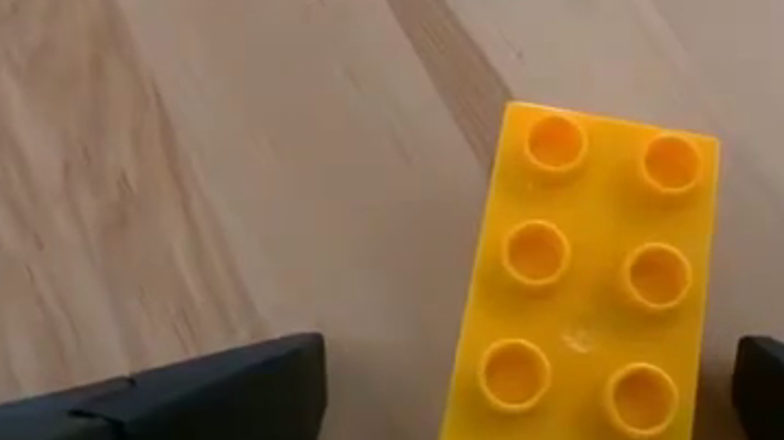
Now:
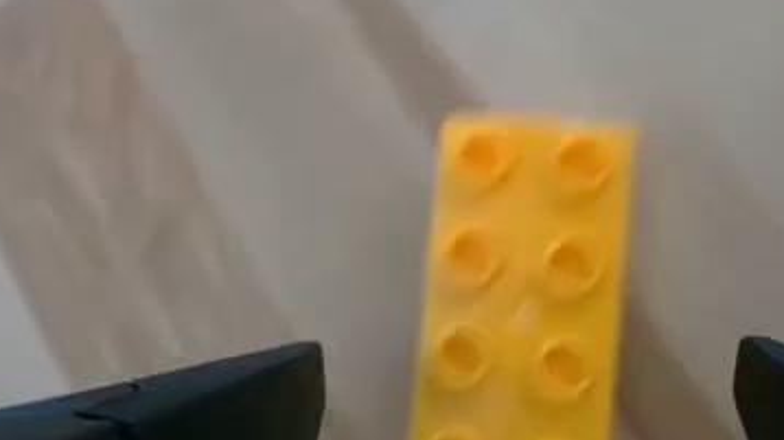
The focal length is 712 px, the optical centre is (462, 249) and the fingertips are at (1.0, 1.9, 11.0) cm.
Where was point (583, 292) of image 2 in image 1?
[667, 310]
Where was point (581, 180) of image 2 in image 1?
[667, 184]
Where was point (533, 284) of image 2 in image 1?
[605, 297]
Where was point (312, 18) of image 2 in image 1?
[341, 0]
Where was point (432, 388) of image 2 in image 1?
[471, 413]
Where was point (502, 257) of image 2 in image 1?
[569, 260]
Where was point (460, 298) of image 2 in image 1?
[513, 305]
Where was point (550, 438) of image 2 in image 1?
out of view
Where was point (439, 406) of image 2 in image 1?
[477, 437]
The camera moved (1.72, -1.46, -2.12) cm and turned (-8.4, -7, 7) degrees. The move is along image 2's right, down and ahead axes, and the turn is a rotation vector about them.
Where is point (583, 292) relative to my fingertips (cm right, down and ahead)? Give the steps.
Same point in image 1: (667, 310)
Lens distortion: small
Without the rotation = (667, 310) rotated by (8.4, 7, -7) degrees = (765, 174)
Disparity in x = 765 − 583 = 182 px
Pixels from centre = 765 − 462 = 303 px
Depth = (focal length × move right − pixels from centre × move ahead) / disparity = (712 × 1.72 − 303 × (-2.12)) / 182 = (1224.64 − (-642.36)) / 182 = 1867 / 182 = 10.3 cm
Right of the camera = (x − centre x) × depth / focal length = (583 − 462) × 10.3 / 712 = 1.8 cm
Down from the camera = (y − centre y) × depth / focal length = (292 − 249) × 10.3 / 712 = 0.6 cm
From the fingertips = (right, down, depth) − fingertips = (1.8, 0.6, 10.3) − (1.0, 1.9, 11.0) = (0.8, -1.3, -0.7) cm
Between the fingers? maybe
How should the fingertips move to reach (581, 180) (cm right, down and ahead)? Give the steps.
Same point in image 1: (667, 184)
Lens distortion: small
Without the rotation = (667, 184) rotated by (8.4, 7, -7) degrees = (755, 39)
Disparity in x = 755 − 581 = 174 px
Pixels from centre = 755 − 462 = 293 px
Depth = (focal length × move right − pixels from centre × move ahead) / disparity = (712 × 1.72 − 293 × (-2.12)) / 174 = (1224.64 − (-621.16)) / 174 = 1845.8 / 174 = 10.6 cm
Right of the camera = (x − centre x) × depth / focal length = (581 − 462) × 10.6 / 712 = 1.8 cm
Down from the camera = (y − centre y) × depth / focal length = (180 − 249) × 10.6 / 712 = -1.0 cm
From the fingertips = (right, down, depth) − fingertips = (1.8, -1.0, 10.6) − (1.0, 1.9, 11.0) = (0.8, -2.9, -0.4) cm
Between the fingers? no
